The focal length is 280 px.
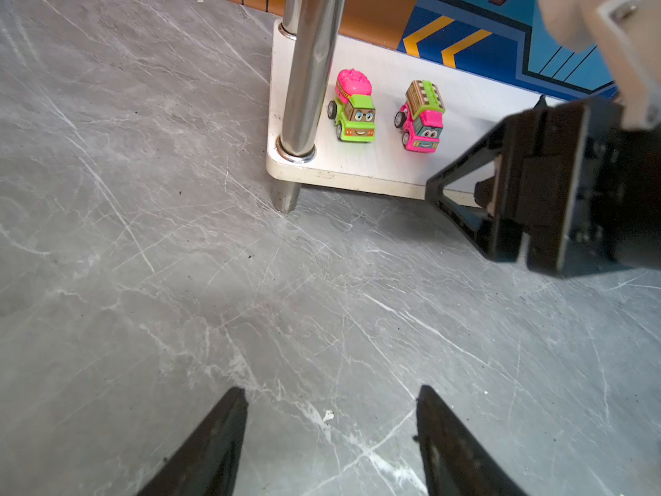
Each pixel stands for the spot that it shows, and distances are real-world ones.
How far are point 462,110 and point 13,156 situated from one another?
0.410 m

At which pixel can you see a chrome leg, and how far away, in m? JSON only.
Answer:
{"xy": [305, 78], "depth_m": 0.159}

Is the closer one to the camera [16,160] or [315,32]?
[315,32]

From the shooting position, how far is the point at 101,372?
0.560ft

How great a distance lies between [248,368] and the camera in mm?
193

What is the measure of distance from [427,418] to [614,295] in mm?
403

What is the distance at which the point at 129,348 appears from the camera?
0.590ft

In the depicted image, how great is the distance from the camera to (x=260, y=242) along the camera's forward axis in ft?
0.784

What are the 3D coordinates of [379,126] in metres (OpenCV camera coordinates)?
(0.045, -0.104, 0.252)

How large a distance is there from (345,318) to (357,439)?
3.08 inches

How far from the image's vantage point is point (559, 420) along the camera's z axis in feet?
0.783

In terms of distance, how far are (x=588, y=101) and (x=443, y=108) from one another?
14.2cm

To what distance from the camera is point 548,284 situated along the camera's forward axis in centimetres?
31.2

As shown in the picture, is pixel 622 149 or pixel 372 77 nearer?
pixel 622 149

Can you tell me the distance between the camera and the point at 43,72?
0.259 m

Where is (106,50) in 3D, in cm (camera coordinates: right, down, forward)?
(-23.8, -19.7, 29.3)

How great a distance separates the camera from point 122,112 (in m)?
0.262

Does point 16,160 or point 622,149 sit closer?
point 622,149
